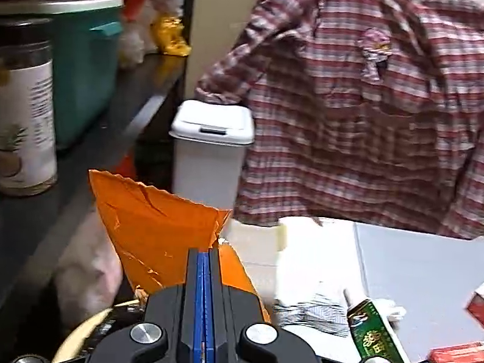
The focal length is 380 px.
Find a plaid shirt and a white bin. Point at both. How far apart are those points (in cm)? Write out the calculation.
Plaid shirt: pixel (381, 102), depth ≈ 96.9 cm
White bin: pixel (211, 135), depth ≈ 87.2 cm
Offset in the image plane ≈ 49.3 cm
Depth offset = 96.9 - 87.2 = 9.7 cm
Distance = √(offset in the image plane² + depth offset²) = √(49.3² + 9.7²) = 50.2 cm
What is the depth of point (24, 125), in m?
0.287
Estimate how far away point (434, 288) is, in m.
0.487
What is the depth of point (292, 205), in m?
1.196
